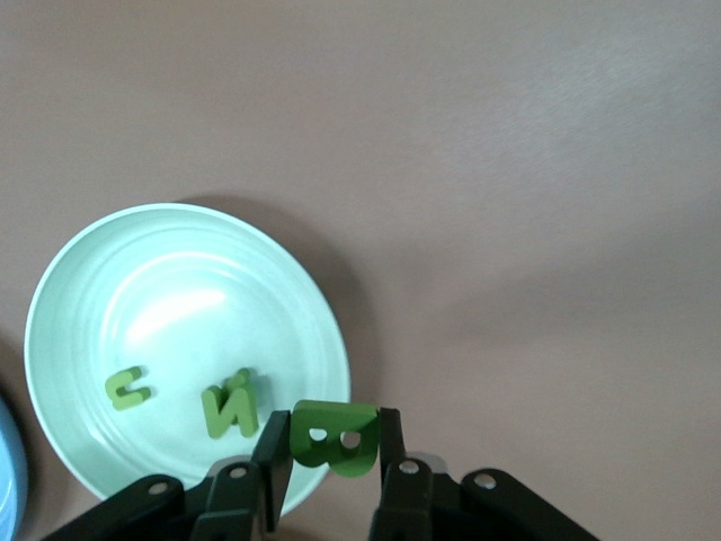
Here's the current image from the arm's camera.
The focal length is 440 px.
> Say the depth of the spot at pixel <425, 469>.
It's 115 mm away.
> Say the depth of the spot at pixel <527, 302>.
It's 242 mm away.
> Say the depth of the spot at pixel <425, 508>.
It's 95 mm away.
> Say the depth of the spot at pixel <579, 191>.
It's 230 mm away.
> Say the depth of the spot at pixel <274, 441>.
It's 134 mm away.
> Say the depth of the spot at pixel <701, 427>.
It's 240 mm away.
